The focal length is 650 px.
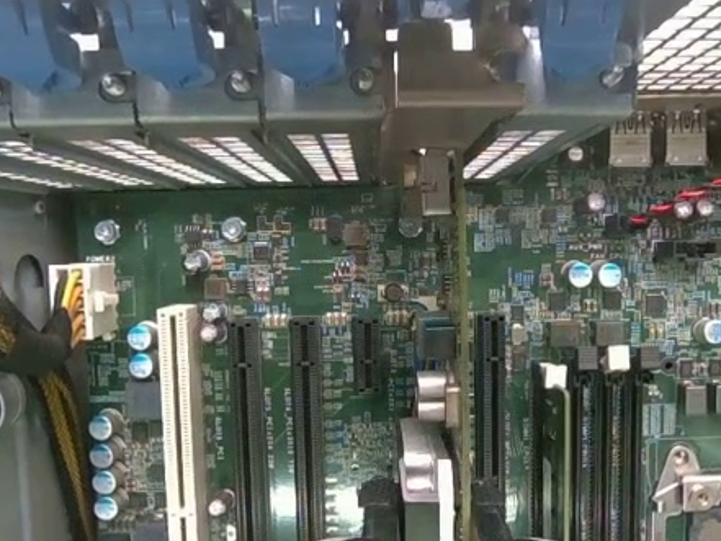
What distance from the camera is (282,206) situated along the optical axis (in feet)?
0.711

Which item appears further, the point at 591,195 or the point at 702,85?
the point at 591,195

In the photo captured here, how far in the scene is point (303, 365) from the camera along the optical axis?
0.701 feet

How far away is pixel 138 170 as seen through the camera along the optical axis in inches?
6.71

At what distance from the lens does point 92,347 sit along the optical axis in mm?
219

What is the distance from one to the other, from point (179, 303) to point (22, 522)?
7.9 cm

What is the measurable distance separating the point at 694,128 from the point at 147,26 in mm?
169

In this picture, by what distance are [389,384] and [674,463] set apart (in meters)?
0.103

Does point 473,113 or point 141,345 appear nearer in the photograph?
point 473,113

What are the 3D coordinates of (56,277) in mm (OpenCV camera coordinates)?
(-90, 2, 195)

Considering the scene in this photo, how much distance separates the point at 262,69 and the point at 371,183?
112 mm

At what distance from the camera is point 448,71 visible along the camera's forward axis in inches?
4.05

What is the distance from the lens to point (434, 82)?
0.103 metres

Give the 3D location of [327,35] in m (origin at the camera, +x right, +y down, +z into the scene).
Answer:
(-0.005, -0.034, 0.094)

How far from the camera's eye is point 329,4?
93 millimetres

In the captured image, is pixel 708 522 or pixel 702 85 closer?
pixel 702 85

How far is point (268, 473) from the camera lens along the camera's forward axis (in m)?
0.218

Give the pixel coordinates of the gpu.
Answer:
(445, 389)
